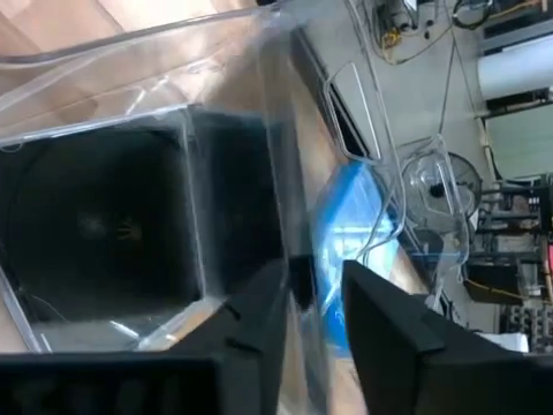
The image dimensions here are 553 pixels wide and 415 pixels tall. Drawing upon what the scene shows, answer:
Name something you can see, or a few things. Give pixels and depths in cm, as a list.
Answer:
- dark jewel case (84, 224): 20.2 cm

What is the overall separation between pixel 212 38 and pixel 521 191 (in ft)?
9.86

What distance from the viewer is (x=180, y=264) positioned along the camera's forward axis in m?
0.25

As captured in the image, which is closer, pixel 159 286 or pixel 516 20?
pixel 159 286

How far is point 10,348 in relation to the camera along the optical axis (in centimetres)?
17.3

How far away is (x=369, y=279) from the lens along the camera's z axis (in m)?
0.09

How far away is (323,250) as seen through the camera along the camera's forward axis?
363 millimetres

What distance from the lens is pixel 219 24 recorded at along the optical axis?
292 mm

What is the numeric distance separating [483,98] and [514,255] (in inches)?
55.56

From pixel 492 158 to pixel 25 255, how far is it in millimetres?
3447

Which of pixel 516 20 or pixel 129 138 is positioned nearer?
pixel 129 138

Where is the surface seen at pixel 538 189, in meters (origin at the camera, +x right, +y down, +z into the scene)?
(1.859, -0.126, 2.589)

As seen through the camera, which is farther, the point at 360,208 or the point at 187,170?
the point at 360,208

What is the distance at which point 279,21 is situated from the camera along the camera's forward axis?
0.35m

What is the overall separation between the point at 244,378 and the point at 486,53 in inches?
147.31

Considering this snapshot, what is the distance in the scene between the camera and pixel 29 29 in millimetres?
188

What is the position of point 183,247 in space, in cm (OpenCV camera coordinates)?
(-6.2, 2.7, 25.0)

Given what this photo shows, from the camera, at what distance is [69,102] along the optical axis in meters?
0.20
